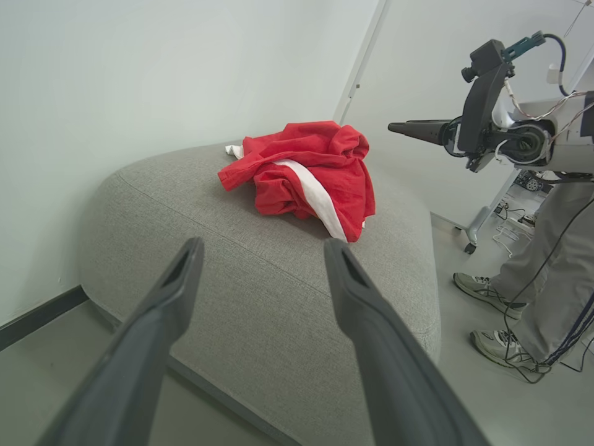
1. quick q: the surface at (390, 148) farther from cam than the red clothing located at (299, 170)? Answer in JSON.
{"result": true}
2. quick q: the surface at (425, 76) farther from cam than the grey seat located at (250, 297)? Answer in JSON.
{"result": true}
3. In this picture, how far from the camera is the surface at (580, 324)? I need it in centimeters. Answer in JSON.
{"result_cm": 83.1}
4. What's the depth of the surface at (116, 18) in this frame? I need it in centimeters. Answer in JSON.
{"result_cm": 40.7}
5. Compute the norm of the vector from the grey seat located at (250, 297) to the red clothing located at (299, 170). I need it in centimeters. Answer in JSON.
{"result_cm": 18.2}
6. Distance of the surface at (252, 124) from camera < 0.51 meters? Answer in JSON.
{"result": false}
